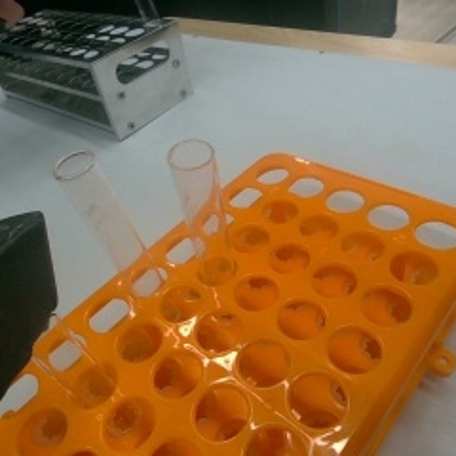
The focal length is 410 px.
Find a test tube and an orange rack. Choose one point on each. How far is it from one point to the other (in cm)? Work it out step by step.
Test tube: pixel (190, 158), depth ~ 13.5 cm
Orange rack: pixel (270, 363), depth ~ 15.0 cm
Difference in the image plane ~ 7.7 cm
Depth difference = 15.0 - 13.5 = 1.5 cm
Total distance = sqrt(difference in the image plane**2 + depth difference**2) = sqrt(7.7**2 + 1.5**2) = 7.8 cm
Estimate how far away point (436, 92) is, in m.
0.349
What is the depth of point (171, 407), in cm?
14.0
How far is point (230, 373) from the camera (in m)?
0.146
